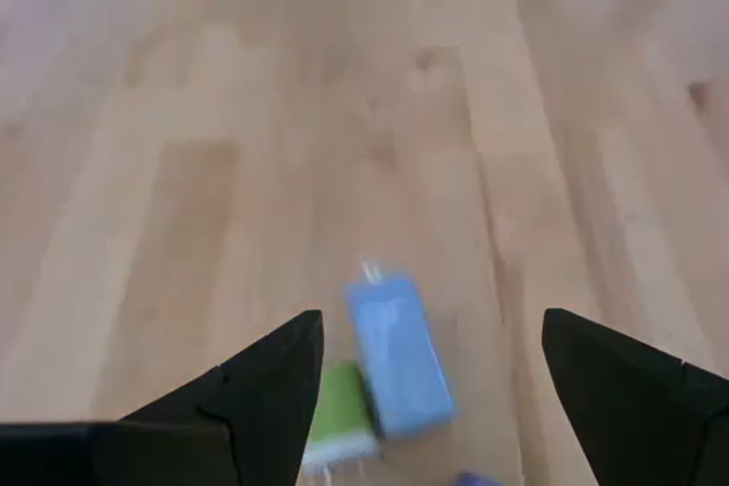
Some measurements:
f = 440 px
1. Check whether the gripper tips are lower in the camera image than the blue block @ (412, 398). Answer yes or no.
No
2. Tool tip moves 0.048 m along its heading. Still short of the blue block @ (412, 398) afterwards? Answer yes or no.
No
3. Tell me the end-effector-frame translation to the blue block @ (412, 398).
Left: 0.003 m, down: 0.044 m and forward: 0.026 m
